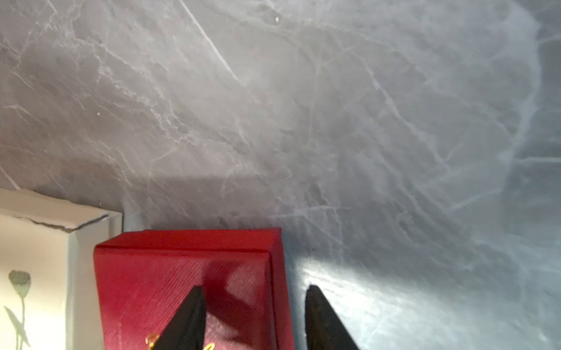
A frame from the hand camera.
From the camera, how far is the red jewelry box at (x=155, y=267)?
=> 4.0 inches
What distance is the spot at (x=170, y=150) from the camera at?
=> 5.3 inches
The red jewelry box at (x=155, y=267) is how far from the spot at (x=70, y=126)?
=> 4.4 inches
